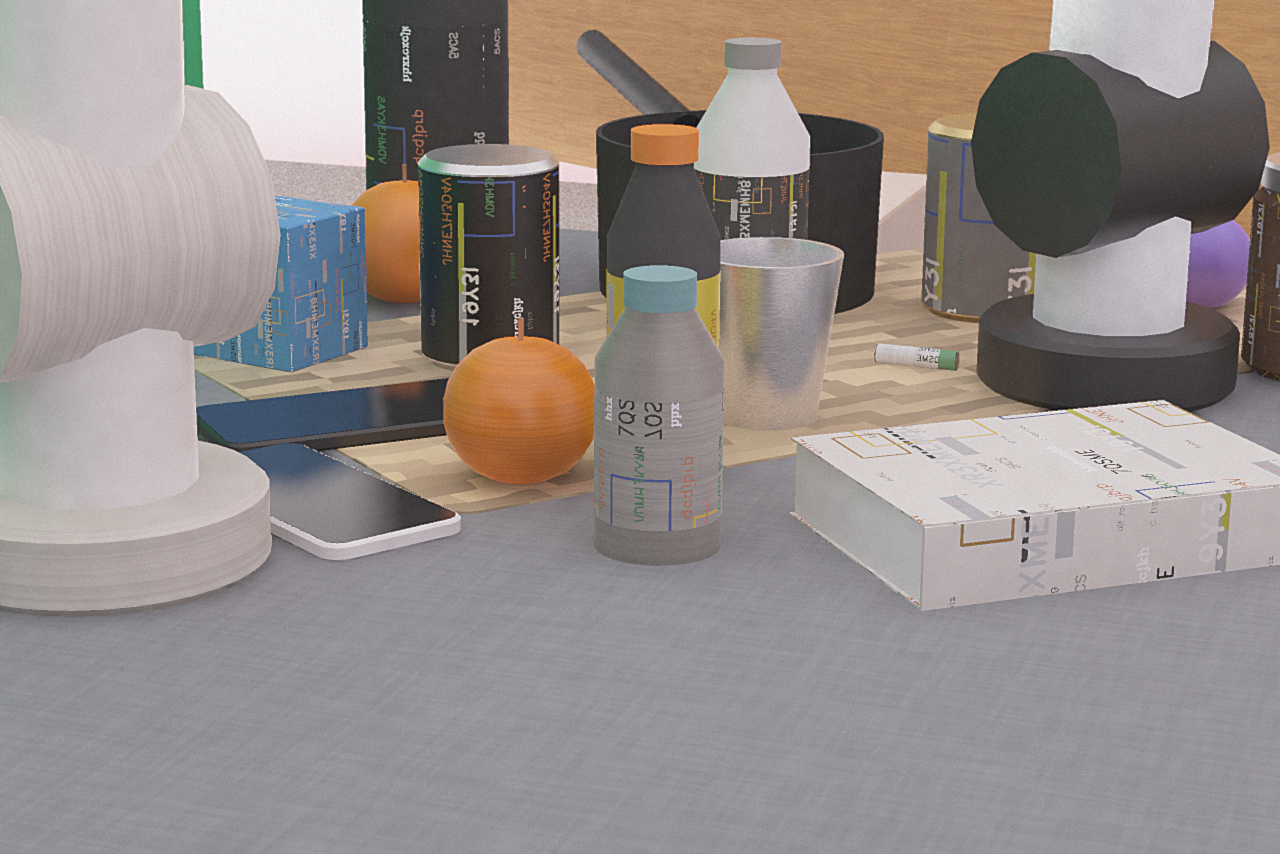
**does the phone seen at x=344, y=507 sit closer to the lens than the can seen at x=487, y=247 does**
Yep.

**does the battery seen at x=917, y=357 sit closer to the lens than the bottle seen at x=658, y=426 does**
Nope.

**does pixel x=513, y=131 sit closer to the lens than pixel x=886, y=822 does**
Nope.

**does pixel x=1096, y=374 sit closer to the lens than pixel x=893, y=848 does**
Nope.

